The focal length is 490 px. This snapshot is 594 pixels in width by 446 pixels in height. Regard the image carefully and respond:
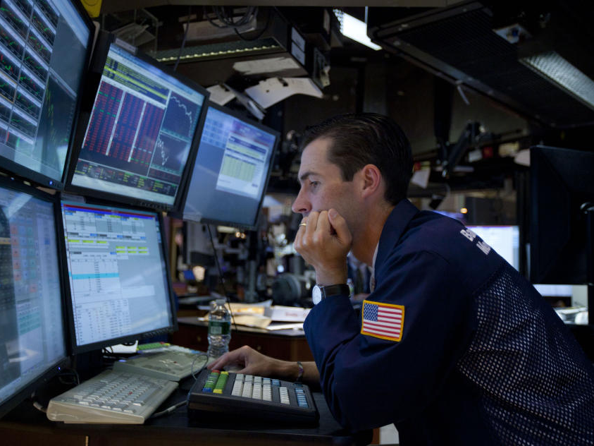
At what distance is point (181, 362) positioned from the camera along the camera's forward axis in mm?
1302

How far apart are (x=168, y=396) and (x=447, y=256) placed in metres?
0.64

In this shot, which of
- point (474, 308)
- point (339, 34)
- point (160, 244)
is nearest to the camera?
point (474, 308)

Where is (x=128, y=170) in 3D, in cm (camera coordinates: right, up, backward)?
(-47, 15, -134)

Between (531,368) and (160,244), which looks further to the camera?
(160,244)

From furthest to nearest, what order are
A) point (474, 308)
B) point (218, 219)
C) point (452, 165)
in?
1. point (452, 165)
2. point (218, 219)
3. point (474, 308)

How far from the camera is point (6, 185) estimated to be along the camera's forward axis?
0.82 m

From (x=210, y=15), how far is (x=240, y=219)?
84 centimetres

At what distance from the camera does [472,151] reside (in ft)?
18.4

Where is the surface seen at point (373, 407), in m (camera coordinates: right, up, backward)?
(0.13, -0.32, -0.84)

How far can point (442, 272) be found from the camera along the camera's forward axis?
89cm

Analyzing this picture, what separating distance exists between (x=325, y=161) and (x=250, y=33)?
0.93 meters

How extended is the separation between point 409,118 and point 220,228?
9.37 ft

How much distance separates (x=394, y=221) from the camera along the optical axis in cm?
111

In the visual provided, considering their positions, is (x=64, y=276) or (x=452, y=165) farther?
(x=452, y=165)

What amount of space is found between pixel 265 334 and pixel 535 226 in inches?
48.5

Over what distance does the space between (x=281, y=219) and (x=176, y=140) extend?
353 cm

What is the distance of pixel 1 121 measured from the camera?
0.78m

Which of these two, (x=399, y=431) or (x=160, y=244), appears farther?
(x=160, y=244)

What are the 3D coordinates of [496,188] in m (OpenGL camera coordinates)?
(2.43, 0.42, -5.90)

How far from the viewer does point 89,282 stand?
3.68 feet

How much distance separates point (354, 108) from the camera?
604 centimetres

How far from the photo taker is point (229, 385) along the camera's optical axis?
99cm
